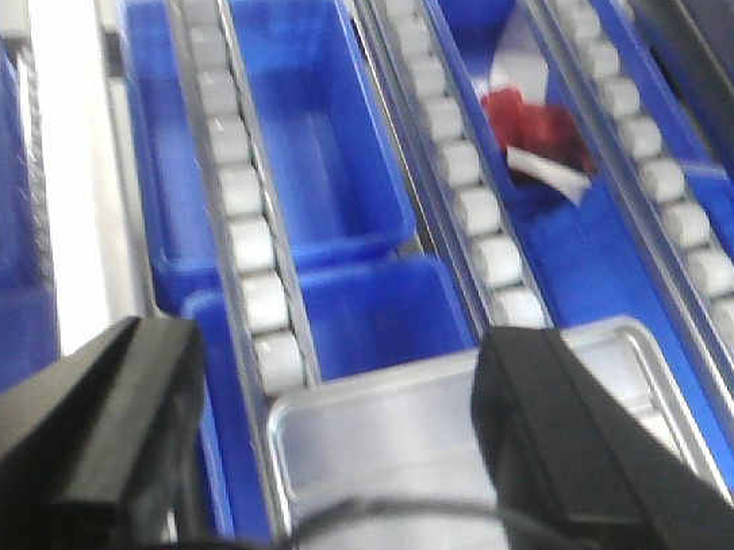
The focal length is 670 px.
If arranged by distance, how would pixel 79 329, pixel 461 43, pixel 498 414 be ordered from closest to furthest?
pixel 498 414 < pixel 79 329 < pixel 461 43

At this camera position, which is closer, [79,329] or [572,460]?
[572,460]

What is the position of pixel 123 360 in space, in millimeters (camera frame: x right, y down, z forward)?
(-40, 14, 109)

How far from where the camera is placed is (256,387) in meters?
0.35

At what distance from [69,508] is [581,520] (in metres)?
0.06

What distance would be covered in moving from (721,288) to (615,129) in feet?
0.47

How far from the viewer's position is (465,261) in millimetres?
444

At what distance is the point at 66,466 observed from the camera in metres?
0.09

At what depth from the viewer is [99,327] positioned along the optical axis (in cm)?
31.3

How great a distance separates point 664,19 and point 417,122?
226 mm

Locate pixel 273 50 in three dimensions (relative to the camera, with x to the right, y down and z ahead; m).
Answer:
(-0.135, -0.326, 0.947)

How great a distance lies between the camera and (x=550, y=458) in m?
0.09

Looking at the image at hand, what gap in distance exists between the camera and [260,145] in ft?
1.36

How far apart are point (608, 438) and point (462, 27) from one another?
3.307 ft

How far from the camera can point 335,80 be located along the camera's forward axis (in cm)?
92.0

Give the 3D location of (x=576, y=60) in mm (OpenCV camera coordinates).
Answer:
(174, -179, 559)

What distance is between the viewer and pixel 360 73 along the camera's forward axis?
824 mm

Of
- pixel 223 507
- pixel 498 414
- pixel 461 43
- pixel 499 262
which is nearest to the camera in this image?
pixel 498 414

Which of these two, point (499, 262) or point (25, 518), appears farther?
point (499, 262)

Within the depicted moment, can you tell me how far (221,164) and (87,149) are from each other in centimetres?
8.3

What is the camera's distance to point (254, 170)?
0.41m

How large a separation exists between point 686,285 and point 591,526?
0.42m

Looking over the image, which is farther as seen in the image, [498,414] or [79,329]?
[79,329]
